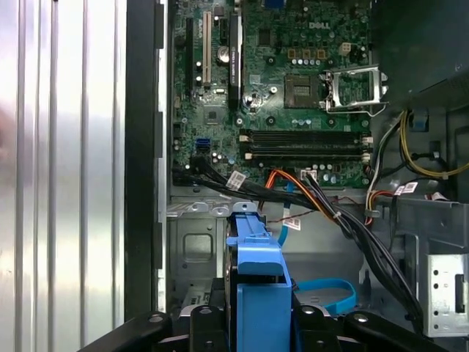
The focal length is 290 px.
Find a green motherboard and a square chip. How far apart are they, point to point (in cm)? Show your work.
Green motherboard: pixel (292, 40), depth ≈ 35.9 cm
Square chip: pixel (302, 94), depth ≈ 35.7 cm
Gap across the image ≈ 6.9 cm
Depth gap = 35.9 - 35.7 = 0.2 cm
Straight-line distance = sqrt(gap across the image^2 + depth gap^2) = sqrt(6.9^2 + 0.2^2) = 6.9 cm
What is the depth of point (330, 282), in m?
0.254
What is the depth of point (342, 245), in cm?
37.5
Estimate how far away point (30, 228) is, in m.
0.358
